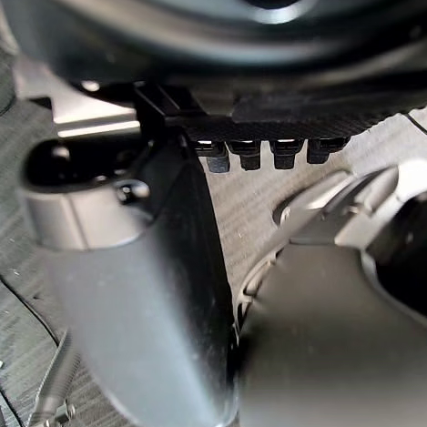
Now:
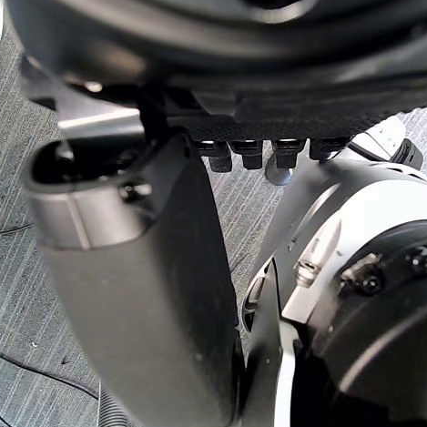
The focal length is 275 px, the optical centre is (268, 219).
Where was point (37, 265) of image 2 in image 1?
hidden
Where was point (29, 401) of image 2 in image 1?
out of view
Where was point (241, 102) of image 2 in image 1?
on the gripper
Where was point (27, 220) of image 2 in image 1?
hidden
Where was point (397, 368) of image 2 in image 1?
out of view
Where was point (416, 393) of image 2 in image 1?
out of view
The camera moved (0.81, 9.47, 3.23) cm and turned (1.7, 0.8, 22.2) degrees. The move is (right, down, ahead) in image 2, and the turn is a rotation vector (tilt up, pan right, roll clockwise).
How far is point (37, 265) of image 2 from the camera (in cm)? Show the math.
Same point in image 1: hidden, so can't triangulate
Depth by eye ≈ 66.0 cm
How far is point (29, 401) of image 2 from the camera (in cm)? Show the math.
Same point in image 1: out of view, so can't triangulate
Depth by eye ≈ 73.0 cm
